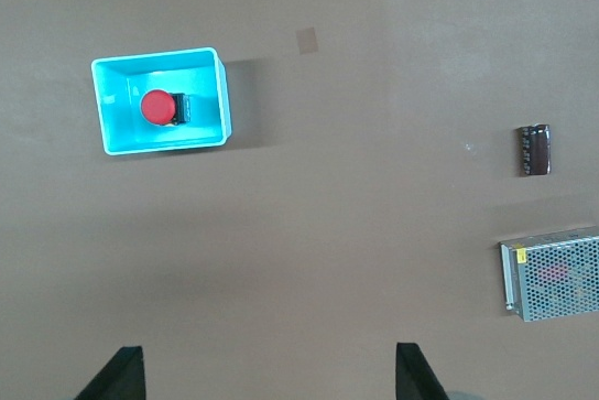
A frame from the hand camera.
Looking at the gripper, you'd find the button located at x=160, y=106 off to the left in this shot.
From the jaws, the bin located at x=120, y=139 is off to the left as seen in the photo.
